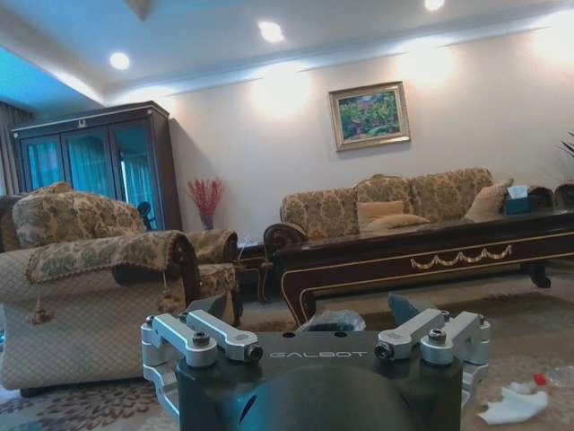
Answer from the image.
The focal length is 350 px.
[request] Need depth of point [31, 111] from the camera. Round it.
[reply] It's roughly 4.0 m from the lens.
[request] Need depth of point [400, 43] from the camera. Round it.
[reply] It's roughly 3.8 m from the lens.
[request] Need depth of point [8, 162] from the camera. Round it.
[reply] It's roughly 3.6 m from the lens.
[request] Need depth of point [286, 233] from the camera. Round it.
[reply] It's roughly 2.9 m from the lens.
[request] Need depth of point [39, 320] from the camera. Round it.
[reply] It's roughly 1.4 m from the lens.
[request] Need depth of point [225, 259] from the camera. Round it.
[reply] It's roughly 2.3 m from the lens.
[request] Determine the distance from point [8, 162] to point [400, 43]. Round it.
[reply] Around 4.3 m, point to point.
